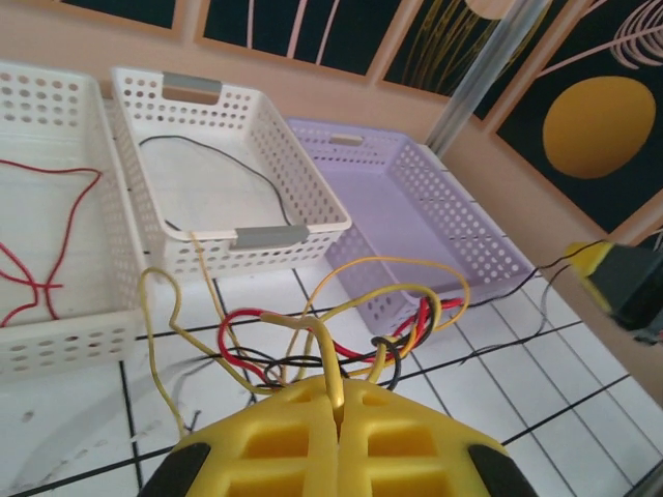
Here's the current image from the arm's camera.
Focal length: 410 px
measured depth of pixel (53,238) ... 38.6 cm
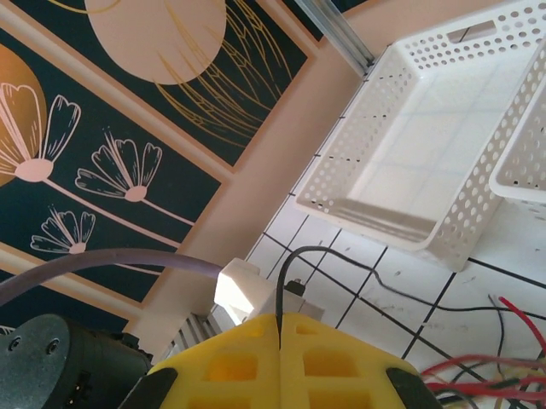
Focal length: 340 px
measured depth of pixel (492,91) ... 45.2 cm
